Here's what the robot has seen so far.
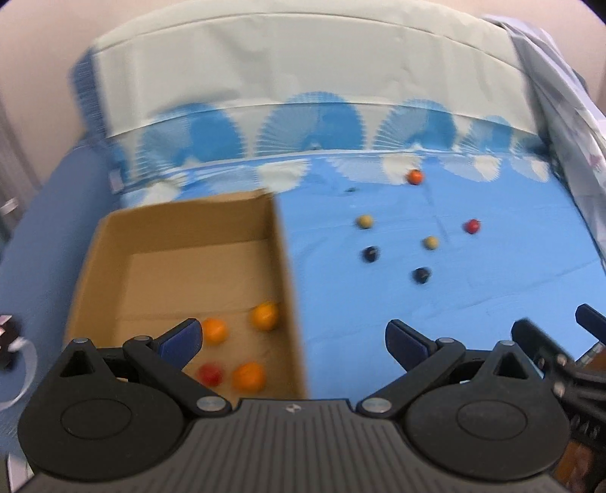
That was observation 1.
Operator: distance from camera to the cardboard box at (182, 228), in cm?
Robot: 43.0 centimetres
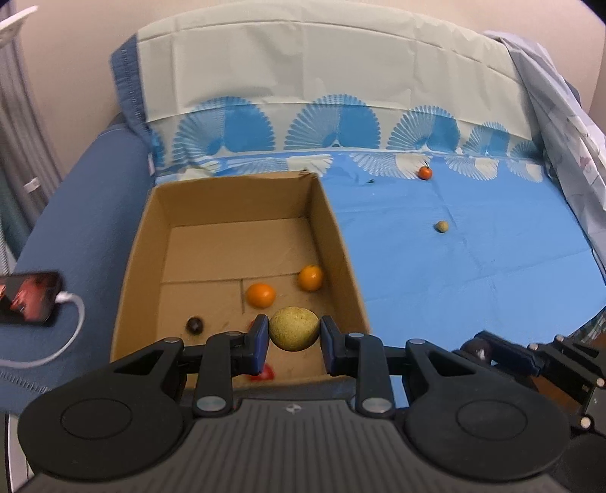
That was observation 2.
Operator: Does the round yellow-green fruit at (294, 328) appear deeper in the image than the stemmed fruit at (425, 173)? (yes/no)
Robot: no
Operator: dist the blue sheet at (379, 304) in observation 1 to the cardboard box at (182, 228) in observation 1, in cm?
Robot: 33.7 centimetres
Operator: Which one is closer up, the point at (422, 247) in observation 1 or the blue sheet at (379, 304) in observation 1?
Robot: the blue sheet at (379, 304) in observation 1
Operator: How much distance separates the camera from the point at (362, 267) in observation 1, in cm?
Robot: 47.2 centimetres
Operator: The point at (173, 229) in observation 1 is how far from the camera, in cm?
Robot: 42.9 centimetres
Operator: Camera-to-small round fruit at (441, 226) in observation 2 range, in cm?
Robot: 55.1 centimetres
